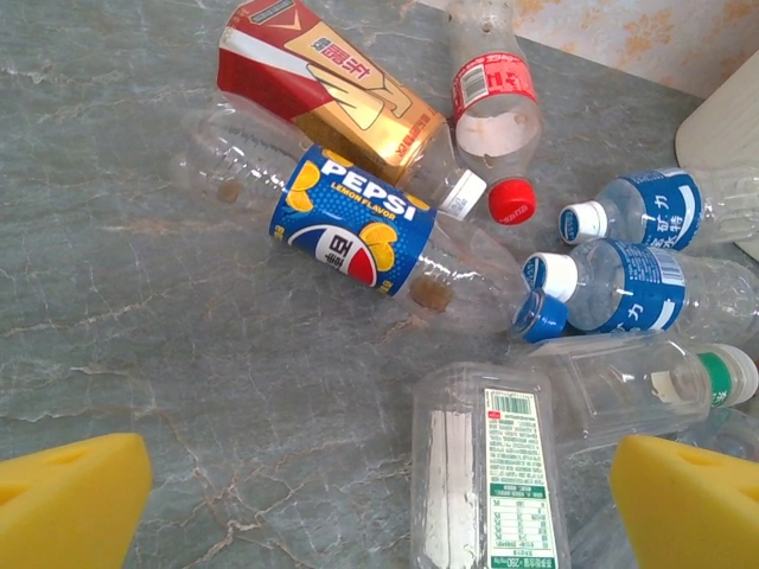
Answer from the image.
Relative to the brown bottle seen at (326, 96), is the green-and-white label on the left or the right in the image?
A: left
B: right
B
On screen, must the green-and-white label move down or up to reach the Pepsi bottle seen at (357, 231)?
A: up
B: down
A
From the Pepsi bottle seen at (357, 231), in which camera directions and by how much does the brown bottle seen at (326, 96) lie? Left/right, up/down, forward/back please.
A: 19 millimeters left, 82 millimeters up, 32 millimeters forward
B: 19 millimeters left, 82 millimeters down, 32 millimeters forward
A
